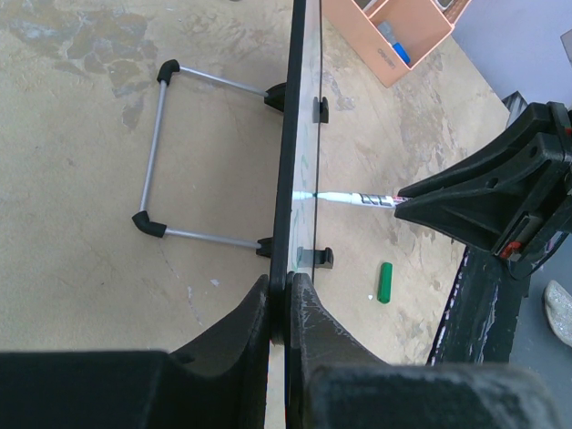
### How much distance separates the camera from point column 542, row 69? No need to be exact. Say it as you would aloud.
six hundred eighty-nine millimetres

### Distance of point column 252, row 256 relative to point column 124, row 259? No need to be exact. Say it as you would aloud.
one hundred two millimetres

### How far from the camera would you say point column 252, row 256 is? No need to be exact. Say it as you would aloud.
three hundred thirty-eight millimetres

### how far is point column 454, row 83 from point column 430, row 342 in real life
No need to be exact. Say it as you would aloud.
four hundred twenty-eight millimetres

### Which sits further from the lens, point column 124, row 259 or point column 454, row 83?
point column 454, row 83

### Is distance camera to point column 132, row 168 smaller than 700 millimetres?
yes

